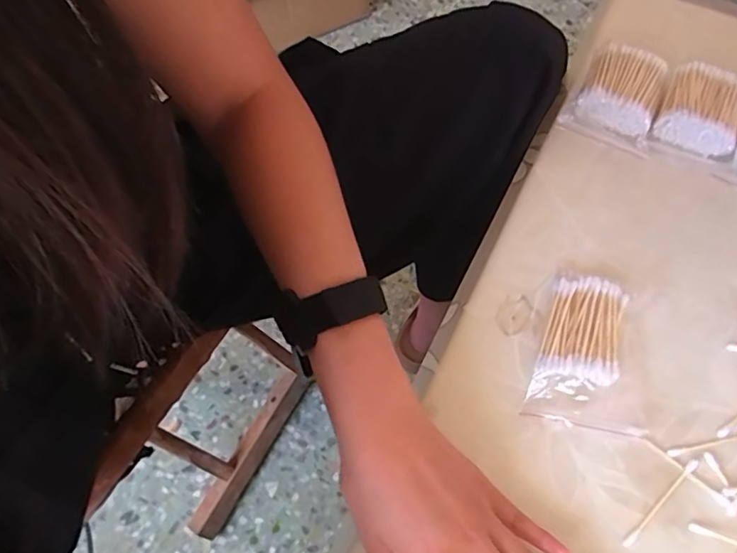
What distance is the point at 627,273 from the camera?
364mm

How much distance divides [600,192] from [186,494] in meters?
0.626

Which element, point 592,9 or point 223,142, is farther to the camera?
point 592,9

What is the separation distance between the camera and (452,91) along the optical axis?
0.425 meters

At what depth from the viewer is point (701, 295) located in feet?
1.179

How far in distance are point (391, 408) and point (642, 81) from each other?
1.146 feet

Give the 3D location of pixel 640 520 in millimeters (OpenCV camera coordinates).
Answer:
(162, 145, 304)

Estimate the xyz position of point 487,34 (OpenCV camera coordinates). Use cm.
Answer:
(9.4, -19.1, 41.4)

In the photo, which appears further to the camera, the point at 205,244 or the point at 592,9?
the point at 592,9

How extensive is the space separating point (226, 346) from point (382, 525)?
566mm

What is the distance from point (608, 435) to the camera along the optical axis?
32.5 cm

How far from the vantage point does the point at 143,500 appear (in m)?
0.712

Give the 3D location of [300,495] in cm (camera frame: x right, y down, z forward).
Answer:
(-8.8, 28.5, 70.2)

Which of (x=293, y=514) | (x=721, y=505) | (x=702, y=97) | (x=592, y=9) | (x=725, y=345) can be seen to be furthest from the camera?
(x=592, y=9)

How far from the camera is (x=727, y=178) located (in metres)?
0.400

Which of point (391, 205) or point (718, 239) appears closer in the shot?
point (718, 239)

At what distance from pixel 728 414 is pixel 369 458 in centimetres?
23.5

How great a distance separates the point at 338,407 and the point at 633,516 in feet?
0.623

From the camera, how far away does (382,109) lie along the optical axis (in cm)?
43.3

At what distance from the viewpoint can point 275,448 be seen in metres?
0.730

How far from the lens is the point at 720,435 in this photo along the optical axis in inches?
12.53

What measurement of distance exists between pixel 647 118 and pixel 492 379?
242mm

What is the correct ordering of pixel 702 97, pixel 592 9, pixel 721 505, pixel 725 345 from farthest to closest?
1. pixel 592 9
2. pixel 702 97
3. pixel 725 345
4. pixel 721 505
